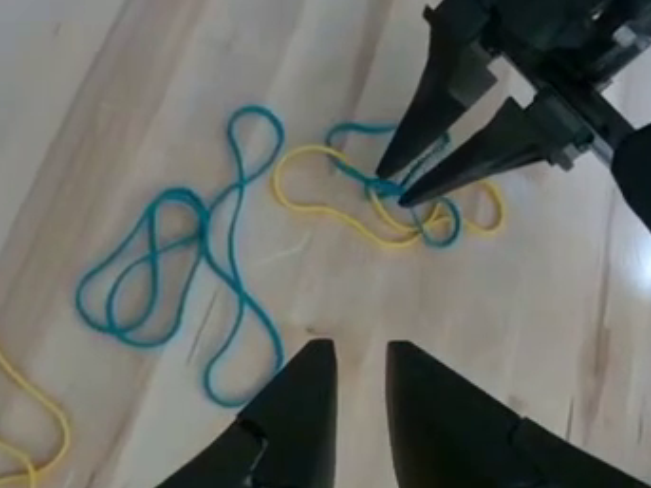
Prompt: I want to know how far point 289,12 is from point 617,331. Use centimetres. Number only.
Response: 26.7

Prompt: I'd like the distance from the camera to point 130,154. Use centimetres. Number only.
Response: 26.8

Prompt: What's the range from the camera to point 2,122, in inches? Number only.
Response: 9.8

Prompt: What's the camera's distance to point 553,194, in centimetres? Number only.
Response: 38.0

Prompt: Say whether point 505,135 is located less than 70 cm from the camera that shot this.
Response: yes

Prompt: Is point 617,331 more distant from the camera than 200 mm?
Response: yes

